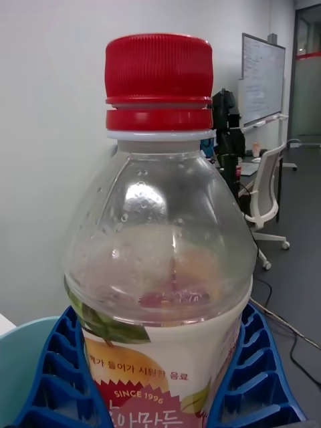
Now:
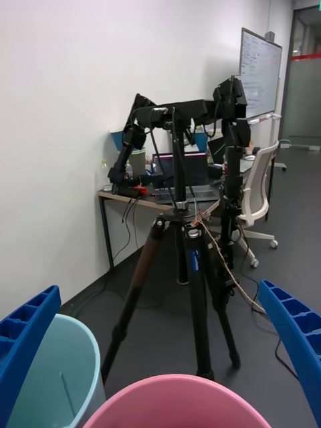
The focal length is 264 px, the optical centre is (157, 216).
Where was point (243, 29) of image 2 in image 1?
[243, 34]
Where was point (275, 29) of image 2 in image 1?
[277, 30]
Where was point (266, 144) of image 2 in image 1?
[274, 145]
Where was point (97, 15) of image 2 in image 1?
[100, 33]
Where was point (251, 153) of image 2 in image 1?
[258, 155]
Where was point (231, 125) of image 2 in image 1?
[225, 134]
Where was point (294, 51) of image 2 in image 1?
[299, 50]
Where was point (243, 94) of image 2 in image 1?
[234, 105]
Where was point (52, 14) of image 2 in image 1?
[58, 37]
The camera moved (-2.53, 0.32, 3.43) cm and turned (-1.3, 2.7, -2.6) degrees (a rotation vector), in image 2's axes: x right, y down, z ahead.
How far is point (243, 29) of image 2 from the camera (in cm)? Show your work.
Match in image 1: (243, 34)
Lens distortion: too large to triangulate
Depth: about 262.3 cm
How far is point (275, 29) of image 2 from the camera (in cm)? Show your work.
Match in image 1: (277, 30)
Lens distortion: too large to triangulate
Depth: about 441.8 cm
